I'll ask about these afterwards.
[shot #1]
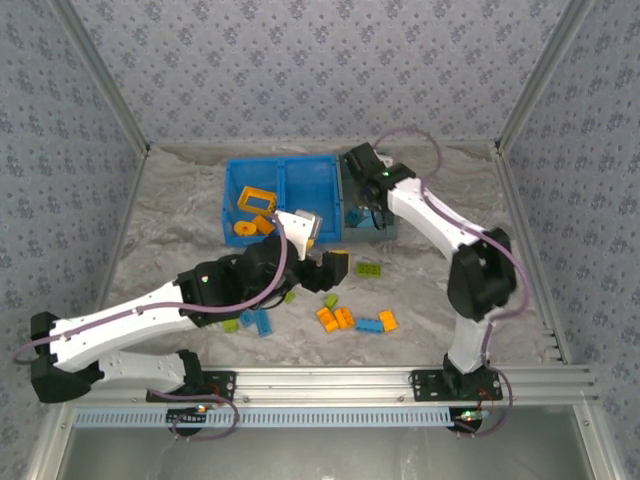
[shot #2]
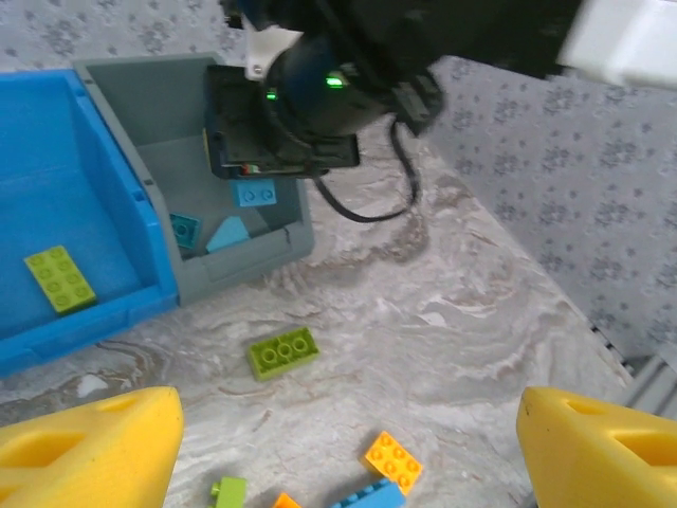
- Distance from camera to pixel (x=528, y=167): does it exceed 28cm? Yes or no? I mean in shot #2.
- Yes.
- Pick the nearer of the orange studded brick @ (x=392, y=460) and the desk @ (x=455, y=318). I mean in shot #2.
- The orange studded brick.
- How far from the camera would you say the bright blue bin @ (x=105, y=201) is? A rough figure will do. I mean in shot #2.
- Approximately 42cm.
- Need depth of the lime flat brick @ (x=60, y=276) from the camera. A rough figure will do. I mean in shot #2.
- Approximately 37cm.
